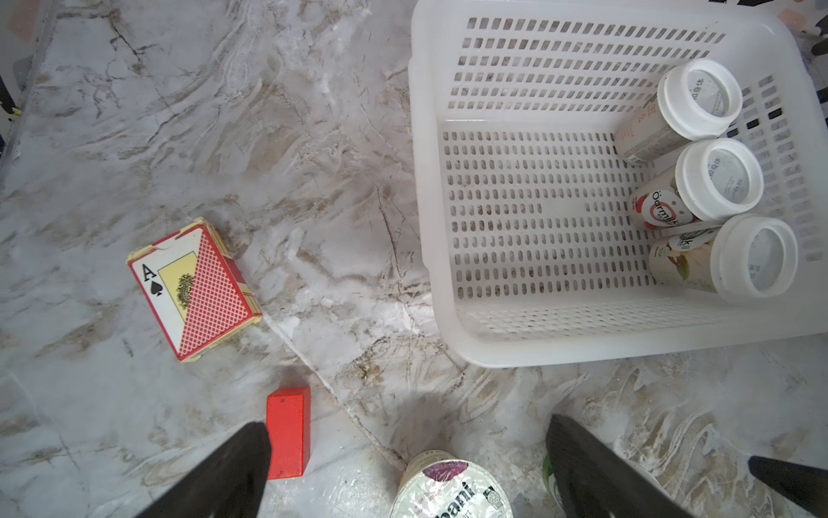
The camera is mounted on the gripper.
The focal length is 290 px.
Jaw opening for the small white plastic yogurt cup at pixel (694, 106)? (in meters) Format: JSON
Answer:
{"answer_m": 0.060}
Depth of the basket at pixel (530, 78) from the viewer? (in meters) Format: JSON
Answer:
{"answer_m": 0.278}
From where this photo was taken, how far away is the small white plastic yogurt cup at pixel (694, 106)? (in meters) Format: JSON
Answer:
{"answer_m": 0.239}
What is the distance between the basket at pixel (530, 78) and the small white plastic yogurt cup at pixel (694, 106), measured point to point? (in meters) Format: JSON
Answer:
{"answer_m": 0.133}
